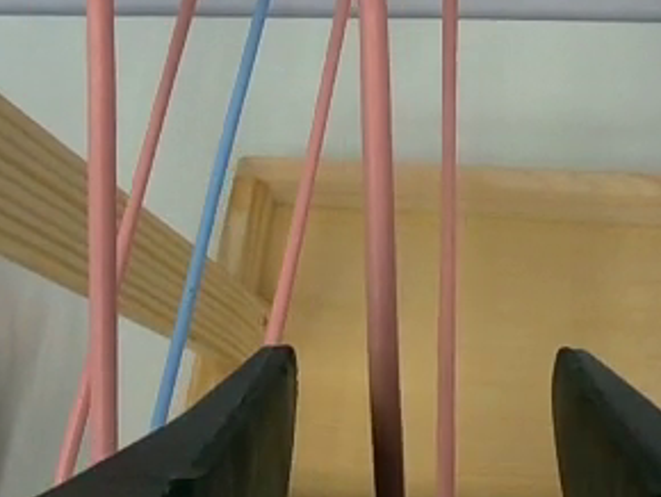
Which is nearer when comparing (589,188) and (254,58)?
(589,188)

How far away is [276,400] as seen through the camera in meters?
0.132

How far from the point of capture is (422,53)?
667mm

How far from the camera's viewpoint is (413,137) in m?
0.643

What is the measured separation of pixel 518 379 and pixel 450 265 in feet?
0.287

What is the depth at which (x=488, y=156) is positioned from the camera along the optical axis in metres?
0.624

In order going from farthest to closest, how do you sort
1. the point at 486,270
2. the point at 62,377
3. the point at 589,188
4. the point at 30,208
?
the point at 62,377 > the point at 486,270 > the point at 589,188 > the point at 30,208

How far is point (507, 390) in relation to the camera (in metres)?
0.557

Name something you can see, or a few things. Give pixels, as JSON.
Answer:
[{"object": "thin pink wire hanger", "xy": [372, 267]}]

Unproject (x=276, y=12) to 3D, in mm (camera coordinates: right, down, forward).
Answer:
(-40, -184, 708)

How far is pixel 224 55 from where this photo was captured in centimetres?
70.7

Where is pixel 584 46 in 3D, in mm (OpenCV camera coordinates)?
(186, -148, 638)

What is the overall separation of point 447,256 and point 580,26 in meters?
0.208

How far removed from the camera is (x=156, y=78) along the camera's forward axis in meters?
0.711

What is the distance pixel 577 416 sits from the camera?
0.411 ft

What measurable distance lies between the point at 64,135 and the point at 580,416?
64.4 cm

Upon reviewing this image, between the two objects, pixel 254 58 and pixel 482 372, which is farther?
pixel 254 58

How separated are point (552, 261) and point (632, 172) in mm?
87
